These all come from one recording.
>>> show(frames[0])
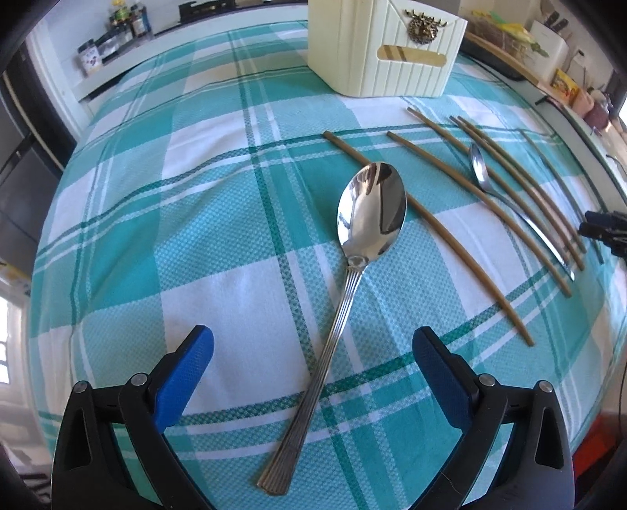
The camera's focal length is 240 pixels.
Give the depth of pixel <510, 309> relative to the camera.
0.123m
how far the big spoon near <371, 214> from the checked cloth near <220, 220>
0.095m
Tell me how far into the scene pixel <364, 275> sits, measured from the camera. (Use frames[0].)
0.136m
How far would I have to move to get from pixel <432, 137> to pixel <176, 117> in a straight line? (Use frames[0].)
0.269m
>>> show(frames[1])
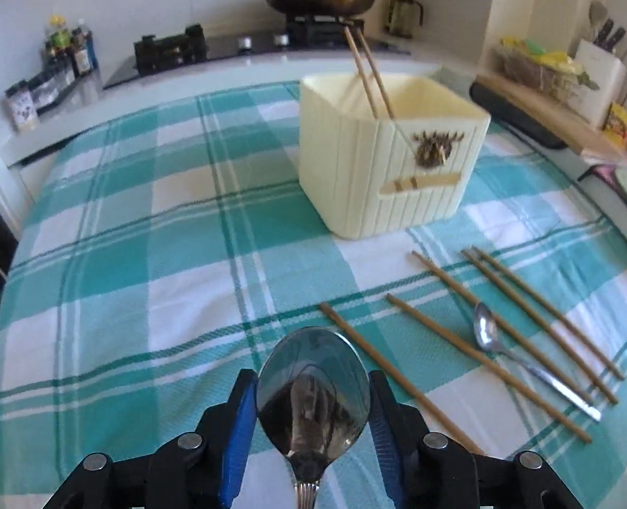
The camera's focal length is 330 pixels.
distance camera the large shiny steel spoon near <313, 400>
0.096m
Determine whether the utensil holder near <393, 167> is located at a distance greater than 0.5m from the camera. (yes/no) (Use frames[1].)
no
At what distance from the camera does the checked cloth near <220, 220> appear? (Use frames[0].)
0.149m
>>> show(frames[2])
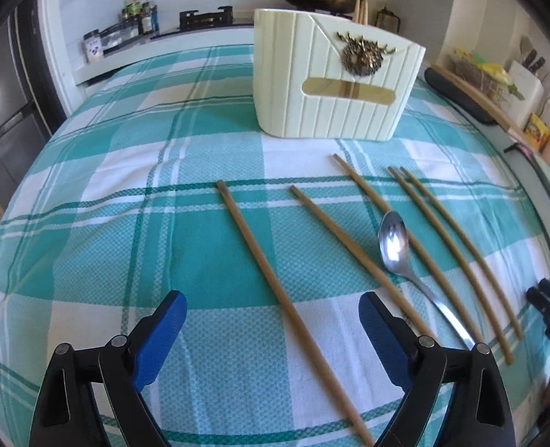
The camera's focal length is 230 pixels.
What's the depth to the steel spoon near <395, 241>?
0.135m
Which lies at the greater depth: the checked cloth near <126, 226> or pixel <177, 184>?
pixel <177, 184>
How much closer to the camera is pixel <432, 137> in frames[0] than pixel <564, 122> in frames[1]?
0.291m
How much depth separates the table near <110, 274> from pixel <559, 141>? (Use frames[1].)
0.167m
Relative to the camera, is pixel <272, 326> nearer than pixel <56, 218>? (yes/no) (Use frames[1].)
yes
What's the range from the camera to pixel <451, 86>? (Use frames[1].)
0.678m
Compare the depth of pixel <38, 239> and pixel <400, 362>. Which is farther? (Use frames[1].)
pixel <38, 239>
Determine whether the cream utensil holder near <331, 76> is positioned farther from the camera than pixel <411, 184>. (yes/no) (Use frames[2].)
no
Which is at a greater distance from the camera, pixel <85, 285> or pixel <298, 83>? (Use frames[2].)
pixel <298, 83>
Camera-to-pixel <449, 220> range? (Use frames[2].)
0.169m
